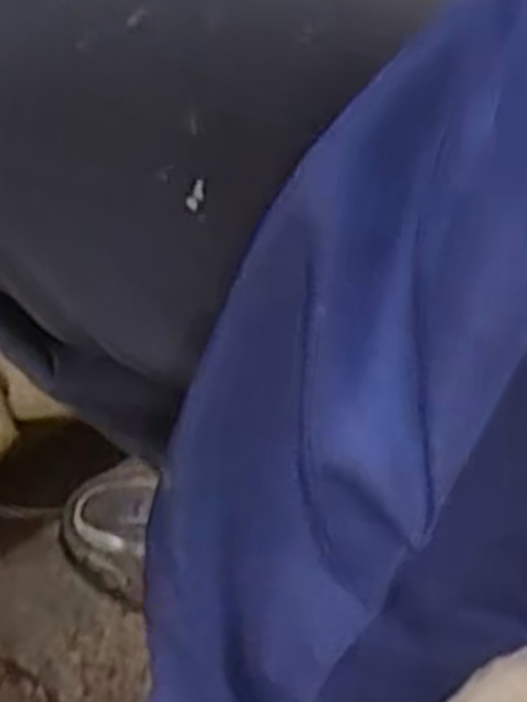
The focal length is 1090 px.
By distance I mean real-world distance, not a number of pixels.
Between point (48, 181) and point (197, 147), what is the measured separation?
4.1 cm

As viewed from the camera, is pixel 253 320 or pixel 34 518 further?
pixel 34 518

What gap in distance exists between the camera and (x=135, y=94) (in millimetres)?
273

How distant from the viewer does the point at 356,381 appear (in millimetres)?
274

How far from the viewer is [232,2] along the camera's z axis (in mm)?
273

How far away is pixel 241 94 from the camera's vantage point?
27.2 cm

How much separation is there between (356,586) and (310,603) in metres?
0.020

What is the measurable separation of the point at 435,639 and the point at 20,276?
15.5 centimetres

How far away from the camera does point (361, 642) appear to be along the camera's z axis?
11.78 inches

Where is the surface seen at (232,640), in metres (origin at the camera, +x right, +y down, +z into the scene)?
(-0.009, 0.086, 0.330)

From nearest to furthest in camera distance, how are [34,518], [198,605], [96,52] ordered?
1. [96,52]
2. [198,605]
3. [34,518]

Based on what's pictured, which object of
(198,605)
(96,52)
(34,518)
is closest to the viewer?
(96,52)

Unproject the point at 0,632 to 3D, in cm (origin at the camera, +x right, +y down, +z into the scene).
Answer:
(-16.2, 17.4, 69.7)

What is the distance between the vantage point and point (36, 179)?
0.949 feet

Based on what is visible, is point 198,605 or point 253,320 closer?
point 253,320

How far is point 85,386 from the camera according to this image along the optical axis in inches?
13.42

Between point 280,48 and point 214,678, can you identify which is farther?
point 214,678

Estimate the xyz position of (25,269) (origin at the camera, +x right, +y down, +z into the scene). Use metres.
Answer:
(-0.067, -0.023, 0.312)

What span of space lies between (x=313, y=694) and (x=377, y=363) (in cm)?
10.7

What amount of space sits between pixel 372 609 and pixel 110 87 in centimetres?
15.1

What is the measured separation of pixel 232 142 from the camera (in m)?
0.276

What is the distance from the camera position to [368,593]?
0.291m

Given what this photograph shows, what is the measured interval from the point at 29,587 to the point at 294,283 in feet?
1.577
